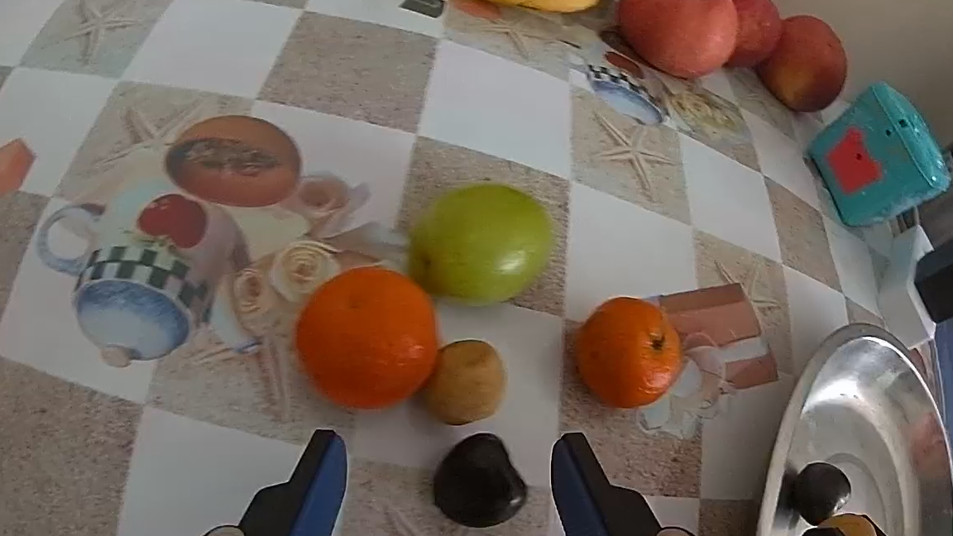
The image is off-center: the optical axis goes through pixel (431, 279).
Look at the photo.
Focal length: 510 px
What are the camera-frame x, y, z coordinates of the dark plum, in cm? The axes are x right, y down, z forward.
(1.0, 4.8, 13.4)
